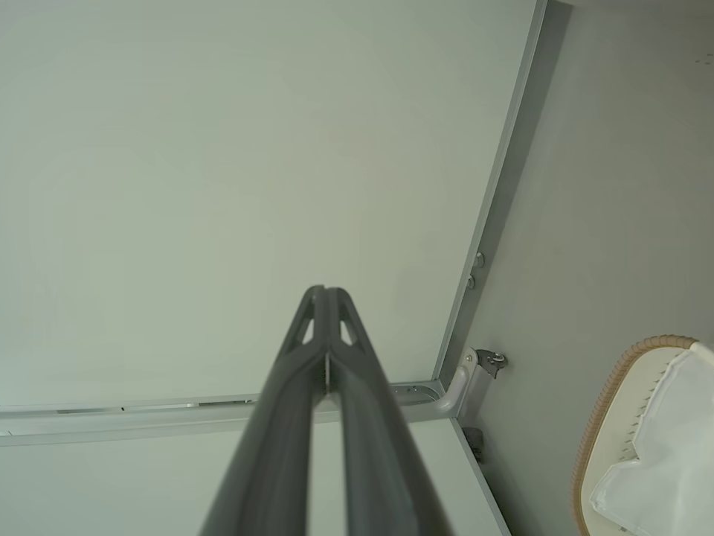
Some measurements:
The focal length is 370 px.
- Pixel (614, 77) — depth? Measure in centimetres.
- 60.6 centimetres
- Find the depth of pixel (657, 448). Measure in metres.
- 0.440 metres
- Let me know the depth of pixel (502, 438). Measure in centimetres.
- 90.2 centimetres
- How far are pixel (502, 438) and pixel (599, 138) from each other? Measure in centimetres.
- 68.0 centimetres
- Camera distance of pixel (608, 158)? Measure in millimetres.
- 621 millimetres
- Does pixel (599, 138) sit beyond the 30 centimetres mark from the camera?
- yes
